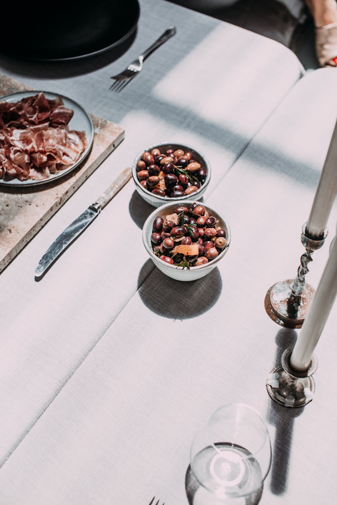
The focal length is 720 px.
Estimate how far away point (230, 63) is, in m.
1.260
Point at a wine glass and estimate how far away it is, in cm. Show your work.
Location: (231, 451)
Edge pixels: (220, 499), (243, 404)
Size in pixels = √((243 − 220)² + (499 − 404)²) = 98 px
Real size ≈ 10.7 cm
Distance from the camera = focal length × real size / size in pixels = 720 × 10.7 / 98 = 78.6 cm
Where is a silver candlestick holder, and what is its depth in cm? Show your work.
Location: (294, 290)
Edge pixels: (280, 325), (325, 228)
Size in pixels = √((325 − 280)² + (325 − 228)²) = 107 px
Real size ≈ 13.9 cm
Distance from the camera = focal length × real size / size in pixels = 720 × 13.9 / 107 = 93.5 cm
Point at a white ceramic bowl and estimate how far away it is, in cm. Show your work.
Location: (181, 270)
Edge pixels: (148, 217), (212, 269)
Size in pixels = √((212 − 148)² + (269 − 217)²) = 82 px
Real size ≈ 10.6 cm
Distance from the camera = focal length × real size / size in pixels = 720 × 10.6 / 82 = 93.1 cm
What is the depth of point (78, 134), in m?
1.103
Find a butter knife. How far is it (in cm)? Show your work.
Location: (79, 225)
Edge pixels: (35, 277), (130, 169)
Size in pixels = √((130 − 35)² + (277 − 169)²) = 144 px
Real size ≈ 20.3 cm
Distance from the camera = focal length × real size / size in pixels = 720 × 20.3 / 144 = 101.5 cm
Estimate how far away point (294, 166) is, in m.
1.095
